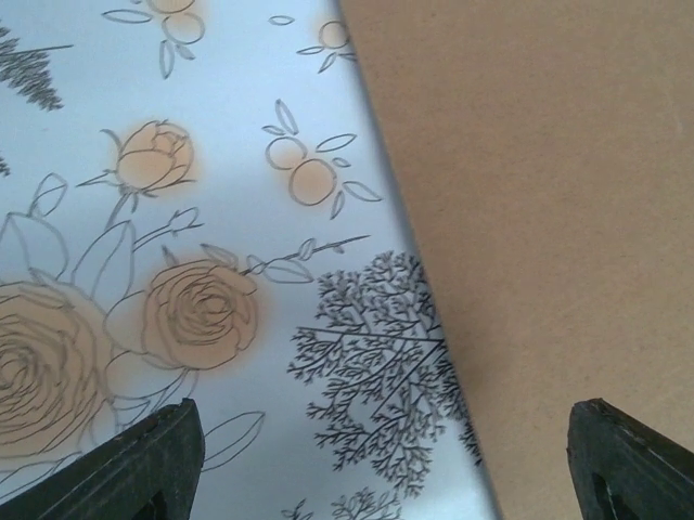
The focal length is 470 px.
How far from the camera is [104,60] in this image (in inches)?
4.68

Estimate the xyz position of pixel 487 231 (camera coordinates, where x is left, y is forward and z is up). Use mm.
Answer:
(-39, 127, 8)

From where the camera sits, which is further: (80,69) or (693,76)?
(693,76)

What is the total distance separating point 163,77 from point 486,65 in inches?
3.48

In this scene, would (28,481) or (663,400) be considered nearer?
(28,481)

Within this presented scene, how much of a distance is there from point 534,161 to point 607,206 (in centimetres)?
2.6

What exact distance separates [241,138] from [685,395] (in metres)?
0.144

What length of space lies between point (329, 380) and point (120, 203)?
0.066 metres

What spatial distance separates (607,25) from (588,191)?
0.055 metres

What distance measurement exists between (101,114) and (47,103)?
0.012 meters

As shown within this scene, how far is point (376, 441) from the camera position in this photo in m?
0.117

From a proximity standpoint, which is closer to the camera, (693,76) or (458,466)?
(458,466)

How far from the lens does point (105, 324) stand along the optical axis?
0.366 ft

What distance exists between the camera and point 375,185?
0.409 feet

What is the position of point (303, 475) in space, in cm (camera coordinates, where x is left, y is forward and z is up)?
(1.0, 11.4, -5.2)

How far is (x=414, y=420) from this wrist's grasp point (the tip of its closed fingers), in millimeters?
27

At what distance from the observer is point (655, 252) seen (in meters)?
0.134

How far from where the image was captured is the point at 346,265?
0.397ft

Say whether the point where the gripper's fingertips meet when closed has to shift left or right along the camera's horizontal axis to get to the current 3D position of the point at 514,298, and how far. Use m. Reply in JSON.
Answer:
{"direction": "right", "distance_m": 0.038}

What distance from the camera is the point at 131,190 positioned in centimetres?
11.6

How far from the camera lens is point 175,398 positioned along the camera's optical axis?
0.112m

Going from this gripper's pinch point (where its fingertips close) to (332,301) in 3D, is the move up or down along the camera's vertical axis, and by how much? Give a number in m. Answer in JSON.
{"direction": "up", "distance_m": 0.024}

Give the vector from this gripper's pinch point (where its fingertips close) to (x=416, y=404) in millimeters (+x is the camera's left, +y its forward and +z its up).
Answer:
(-10, 24, -3)

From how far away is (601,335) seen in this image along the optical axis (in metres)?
0.128

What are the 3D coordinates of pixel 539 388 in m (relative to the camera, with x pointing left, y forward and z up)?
(-0.052, 0.124, -0.035)
